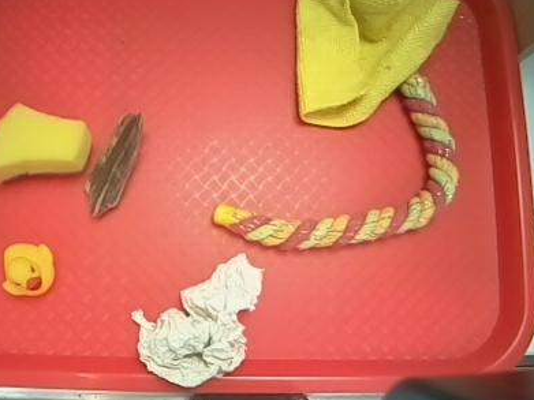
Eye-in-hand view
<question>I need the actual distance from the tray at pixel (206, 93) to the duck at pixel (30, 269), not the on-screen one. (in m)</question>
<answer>0.160</answer>
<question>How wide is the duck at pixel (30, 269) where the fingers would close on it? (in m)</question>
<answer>0.030</answer>
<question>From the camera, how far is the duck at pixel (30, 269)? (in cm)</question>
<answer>27.4</answer>
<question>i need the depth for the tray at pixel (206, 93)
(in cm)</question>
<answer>29.6</answer>
